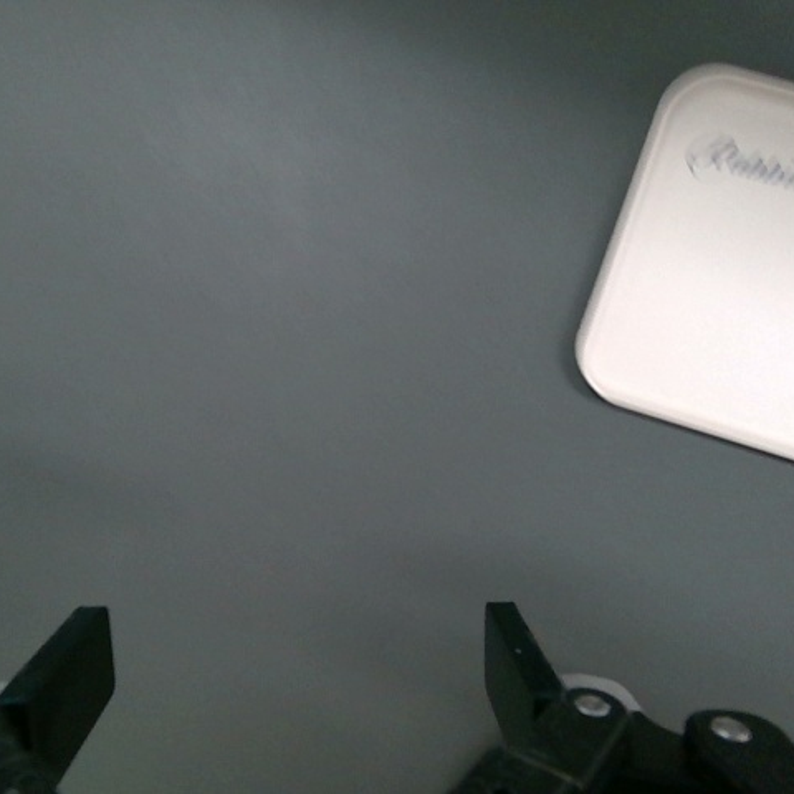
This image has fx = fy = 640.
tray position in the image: (750, 283)
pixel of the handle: Not in frame
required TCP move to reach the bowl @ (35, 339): No bowl visible
